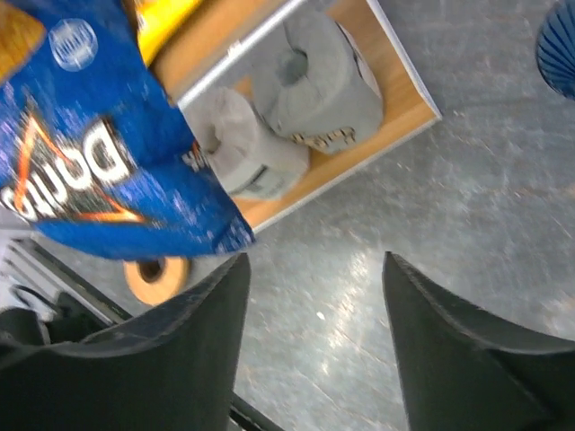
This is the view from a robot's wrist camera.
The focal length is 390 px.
Q: Let me know the depth of the surface at 288,257. Use cm.
A: The z-distance from the camera to the surface at 288,257 is 48 centimeters.
Q: Does the gap between the lens and the surface at 464,104 exceed 77 centimeters?
A: No
Q: Give me the depth of the surface at 285,173. Use cm.
A: The surface at 285,173 sits 43 centimeters from the camera.
Q: Distance of the surface at 429,266 from the lens? Use cm.
A: From the viewpoint of this photo, the surface at 429,266 is 39 centimeters away.
